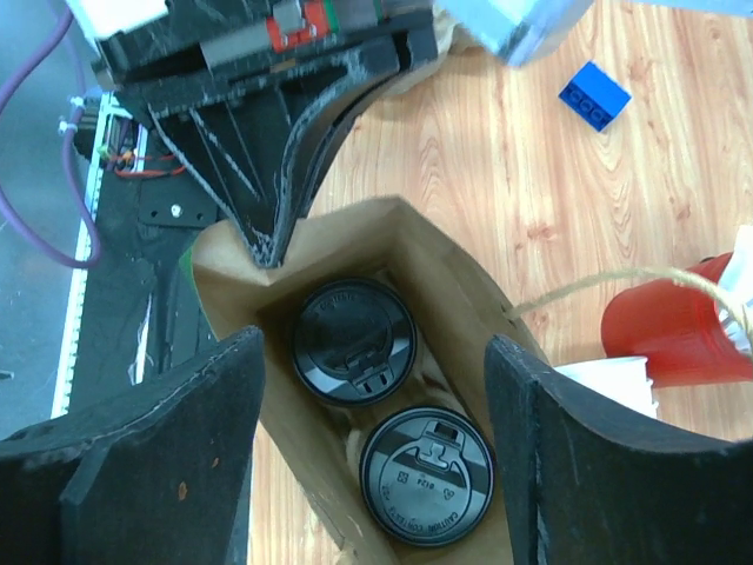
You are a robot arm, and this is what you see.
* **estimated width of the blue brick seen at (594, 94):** 6.3 centimetres
